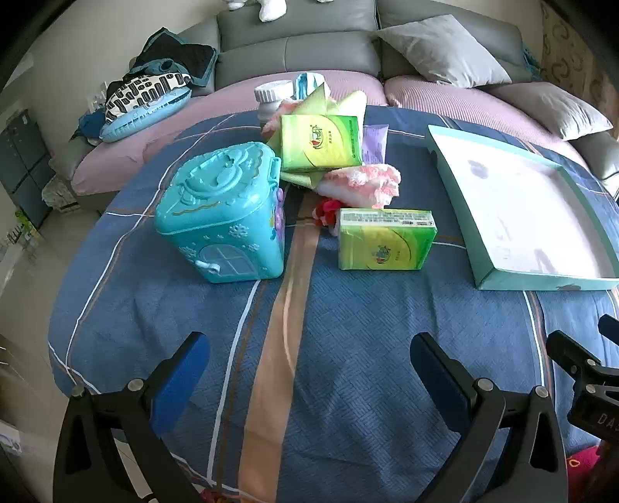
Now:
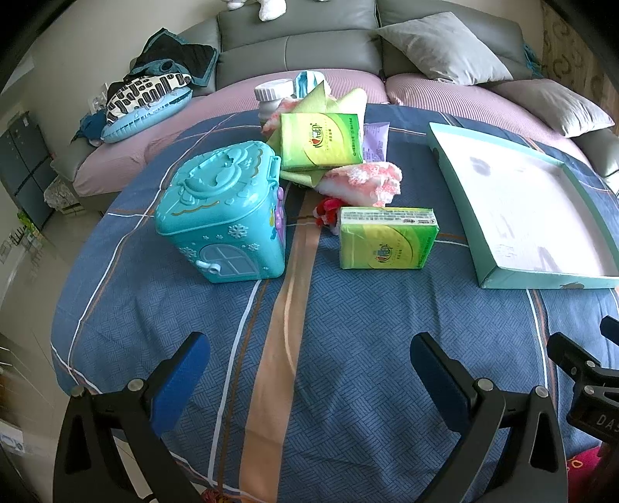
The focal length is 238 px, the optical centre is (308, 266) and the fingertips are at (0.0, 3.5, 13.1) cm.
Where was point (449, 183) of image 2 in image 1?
[447, 186]
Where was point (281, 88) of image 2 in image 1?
[281, 89]
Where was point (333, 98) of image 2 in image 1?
[333, 100]
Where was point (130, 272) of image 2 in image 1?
[128, 271]
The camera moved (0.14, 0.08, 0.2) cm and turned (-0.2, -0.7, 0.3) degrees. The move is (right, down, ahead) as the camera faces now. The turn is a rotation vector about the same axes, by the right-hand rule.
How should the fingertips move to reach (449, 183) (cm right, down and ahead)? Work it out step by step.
Match in image 1: (447, 186)
Lens distortion: too large to triangulate
Depth ≈ 20.5 cm
Right of the camera ≈ 14.6 cm
Down from the camera ≈ -8.6 cm
Offset = (right, down, depth) - fingertips = (14.6, -8.6, 20.5) - (0.0, 3.5, 13.1) = (14.6, -12.1, 7.4) cm
Between the fingers? no
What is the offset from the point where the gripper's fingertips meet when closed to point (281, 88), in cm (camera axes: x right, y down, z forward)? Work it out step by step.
Match in image 1: (281, 89)
Lens distortion: too large to triangulate
Depth ≈ 22.0 cm
Right of the camera ≈ -3.2 cm
Down from the camera ≈ -20.7 cm
Offset = (right, down, depth) - fingertips = (-3.2, -20.7, 22.0) - (0.0, 3.5, 13.1) = (-3.2, -24.2, 8.9) cm
Between the fingers? no
